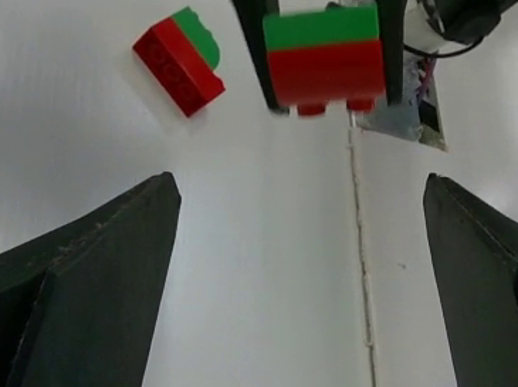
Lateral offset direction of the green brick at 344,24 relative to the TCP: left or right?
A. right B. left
A. right
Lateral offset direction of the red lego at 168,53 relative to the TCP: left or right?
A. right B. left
B. left
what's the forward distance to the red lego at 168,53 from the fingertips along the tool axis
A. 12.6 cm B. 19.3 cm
B. 19.3 cm
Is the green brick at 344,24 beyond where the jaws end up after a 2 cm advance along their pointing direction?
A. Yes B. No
A. Yes
